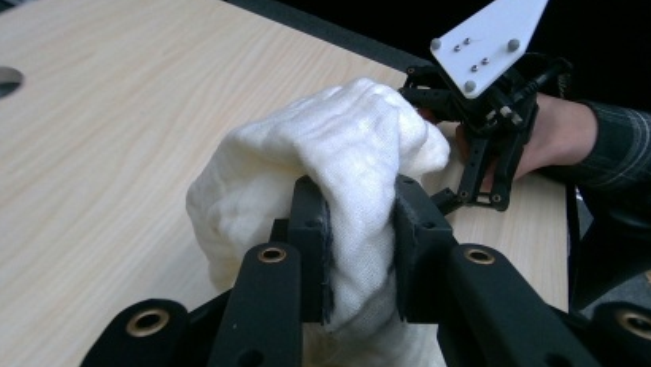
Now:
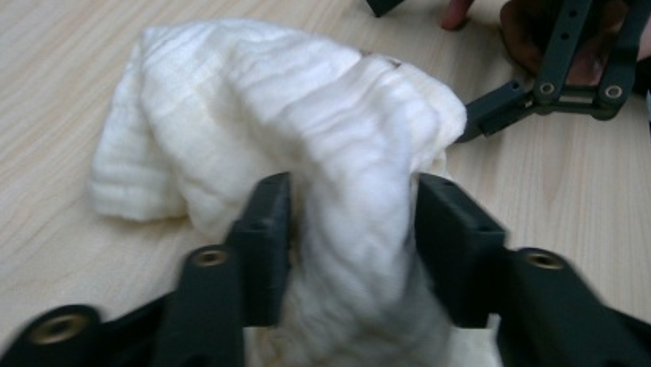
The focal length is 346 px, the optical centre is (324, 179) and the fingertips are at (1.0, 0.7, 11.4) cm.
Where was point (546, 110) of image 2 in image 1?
[469, 205]
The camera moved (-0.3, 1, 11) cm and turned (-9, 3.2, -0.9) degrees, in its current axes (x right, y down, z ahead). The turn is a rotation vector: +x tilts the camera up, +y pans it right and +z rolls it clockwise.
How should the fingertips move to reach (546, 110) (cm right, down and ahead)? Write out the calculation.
In image 1: (469, 205)
Lens distortion: small
With the camera's turn undone = (469, 205) rotated by (9, -3.2, 0.9) degrees = (447, 153)
Parallax in x = 447 - 546 = -99 px
Pixels from centre = 447 - 324 = 123 px
Depth = (focal length * move right - pixels from centre * move ahead) / parallax = (346 * (-0.3) - 123 * 11) / (-99) = (-103.8 - 1353) / (-99) = -1456.8 / (-99) = 14.7 cm
Right of the camera ~ 9.6 cm
Down from the camera ~ -3.0 cm
Offset = (right, down, depth) - fingertips = (9.6, -3.0, 14.7) - (1.0, 0.7, 11.4) = (8.6, -3.7, 3.3) cm
Between the fingers? no
